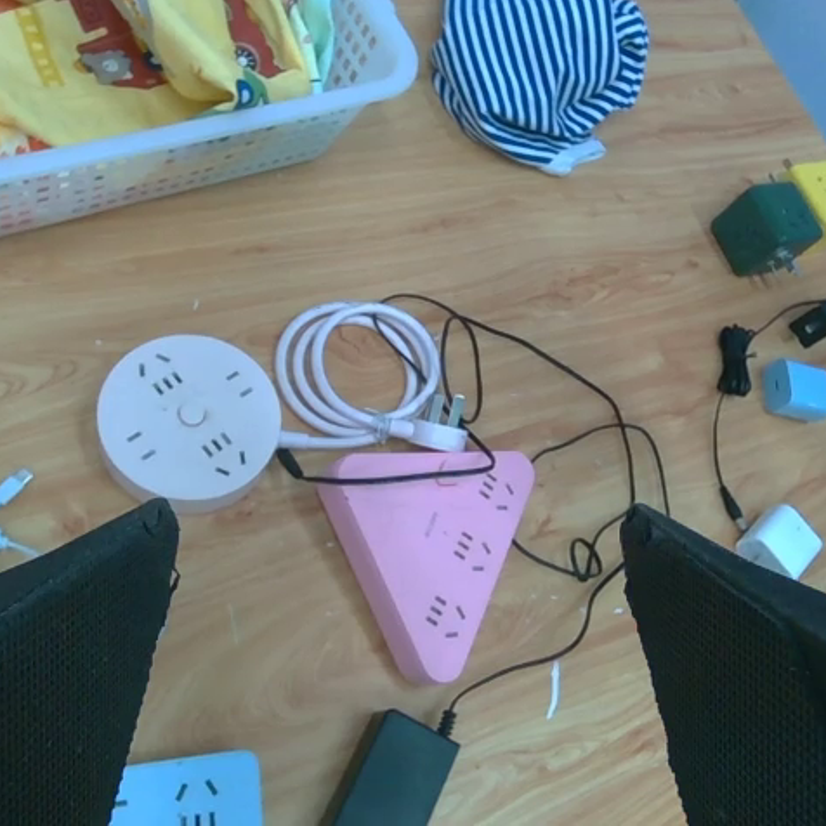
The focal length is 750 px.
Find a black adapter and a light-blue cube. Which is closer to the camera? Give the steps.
Black adapter: at (391, 774), depth ≈ 37.5 cm
Light-blue cube: at (799, 389), depth ≈ 57.8 cm
Comparison: 37.5 < 57.8
Answer: black adapter
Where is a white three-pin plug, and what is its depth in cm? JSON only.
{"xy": [438, 422], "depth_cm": 46.7}
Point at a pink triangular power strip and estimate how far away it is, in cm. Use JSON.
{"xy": [438, 531], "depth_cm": 42.7}
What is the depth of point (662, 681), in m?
0.123
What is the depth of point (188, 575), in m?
0.412
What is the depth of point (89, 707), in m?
0.108
